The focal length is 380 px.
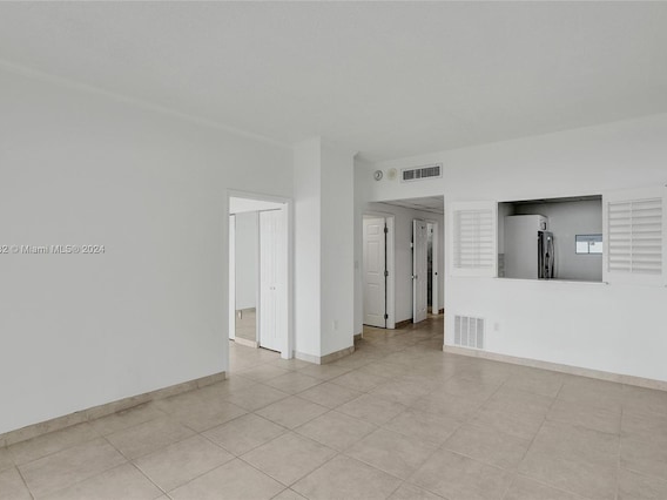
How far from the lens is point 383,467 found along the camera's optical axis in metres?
2.56

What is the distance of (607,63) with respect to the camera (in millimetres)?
2935

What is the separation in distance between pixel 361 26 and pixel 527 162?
329cm

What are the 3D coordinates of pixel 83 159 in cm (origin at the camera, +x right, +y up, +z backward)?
(-213, 78, -323)

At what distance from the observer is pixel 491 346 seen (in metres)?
5.08

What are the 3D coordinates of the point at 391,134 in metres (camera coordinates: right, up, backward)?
(0.71, 1.42, -4.67)

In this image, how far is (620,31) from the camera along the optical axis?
2501mm

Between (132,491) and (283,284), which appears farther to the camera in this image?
(283,284)

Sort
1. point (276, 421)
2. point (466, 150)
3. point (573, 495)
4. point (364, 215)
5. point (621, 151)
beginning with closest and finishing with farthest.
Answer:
point (573, 495)
point (276, 421)
point (621, 151)
point (466, 150)
point (364, 215)

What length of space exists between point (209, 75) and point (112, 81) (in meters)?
0.85

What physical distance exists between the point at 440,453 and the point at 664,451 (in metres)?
1.63

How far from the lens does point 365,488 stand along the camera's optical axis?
2.33 meters

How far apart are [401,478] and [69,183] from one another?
11.1ft

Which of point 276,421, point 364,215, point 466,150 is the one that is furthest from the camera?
point 364,215

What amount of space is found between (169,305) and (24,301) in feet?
3.84

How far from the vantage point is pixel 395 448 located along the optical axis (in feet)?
9.20

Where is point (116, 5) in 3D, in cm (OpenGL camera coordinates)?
(-125, 142, -219)

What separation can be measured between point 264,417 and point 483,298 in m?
3.28

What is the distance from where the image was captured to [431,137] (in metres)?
4.83

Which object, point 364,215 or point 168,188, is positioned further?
point 364,215

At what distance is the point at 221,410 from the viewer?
3492 mm

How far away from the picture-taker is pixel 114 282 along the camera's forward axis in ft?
11.2

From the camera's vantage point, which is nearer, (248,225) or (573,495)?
(573,495)
